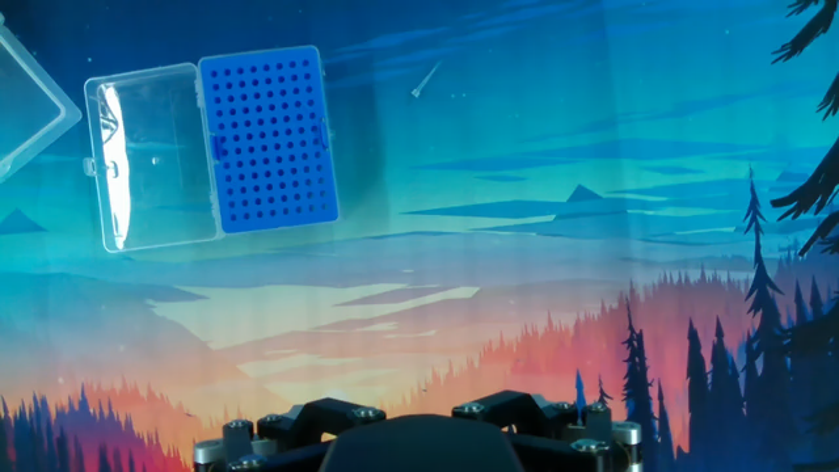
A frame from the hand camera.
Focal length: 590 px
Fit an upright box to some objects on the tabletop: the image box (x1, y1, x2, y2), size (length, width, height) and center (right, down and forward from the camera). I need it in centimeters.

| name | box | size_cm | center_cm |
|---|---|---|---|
| clear plastic container | [84, 47, 338, 253] | [17.9, 12.8, 3.5] | [-15.2, -6.3, 42.5] |

